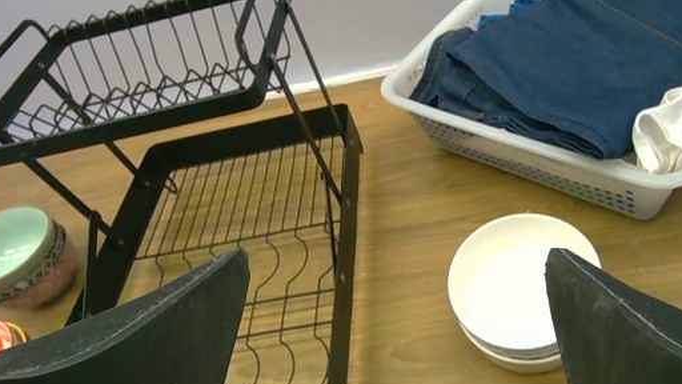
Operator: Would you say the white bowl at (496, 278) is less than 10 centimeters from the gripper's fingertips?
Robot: no
